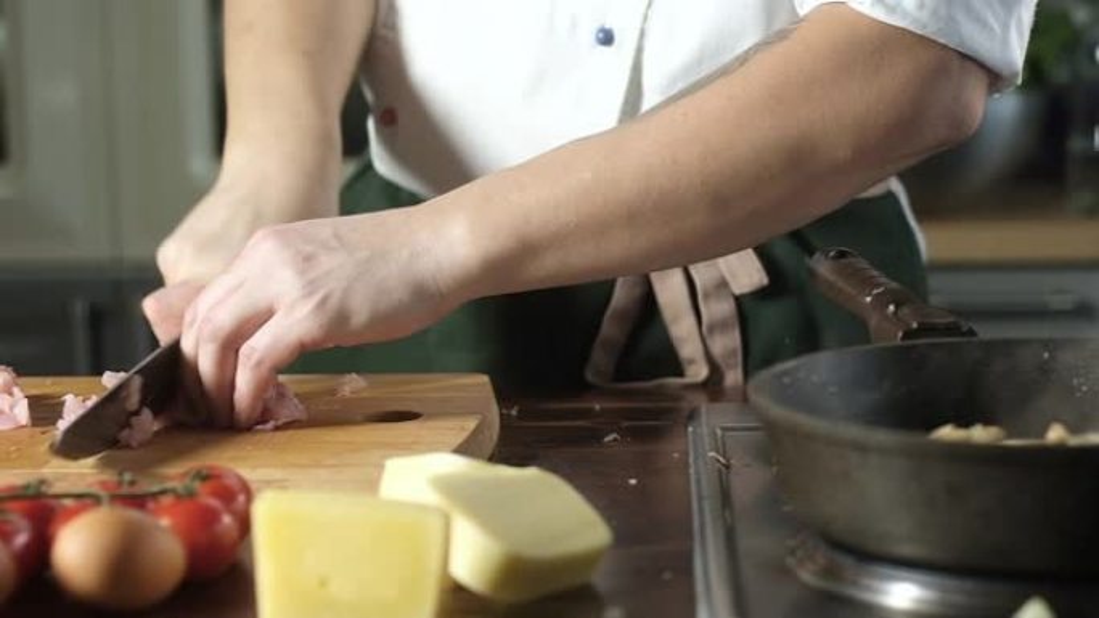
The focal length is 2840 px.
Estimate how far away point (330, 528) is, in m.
1.146
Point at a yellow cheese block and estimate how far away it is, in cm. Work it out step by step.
Location: (519, 532)
Opposite edges: (428, 483), (601, 557)
Size in the image = sqrt((601 - 428)^2 + (557 - 483)^2) = 188 px
Actual size ≈ 7.9 cm
Distance = focal length * actual size / size in the image = 2840 * 7.9 / 188 = 119.3 cm
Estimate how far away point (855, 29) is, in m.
1.467
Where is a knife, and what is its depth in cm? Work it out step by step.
Location: (122, 405)
Opposite edges: (61, 456), (180, 355)
Size in the image = sqrt((180 - 61)^2 + (456 - 355)^2) = 156 px
Actual size ≈ 7.9 cm
Distance = focal length * actual size / size in the image = 2840 * 7.9 / 156 = 143.8 cm
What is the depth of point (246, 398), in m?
1.467
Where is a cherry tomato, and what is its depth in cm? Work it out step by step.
Location: (201, 533)
Opposite edges: (172, 498), (227, 569)
Size in the image = sqrt((227 - 172)^2 + (569 - 498)^2) = 90 px
Actual size ≈ 3.8 cm
Distance = focal length * actual size / size in the image = 2840 * 3.8 / 90 = 119.9 cm
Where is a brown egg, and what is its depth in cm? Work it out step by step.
Location: (118, 559)
Opposite edges: (52, 551), (185, 569)
Size in the image = sqrt((185 - 52)^2 + (569 - 551)^2) = 134 px
Actual size ≈ 5.5 cm
Distance = focal length * actual size / size in the image = 2840 * 5.5 / 134 = 116.6 cm
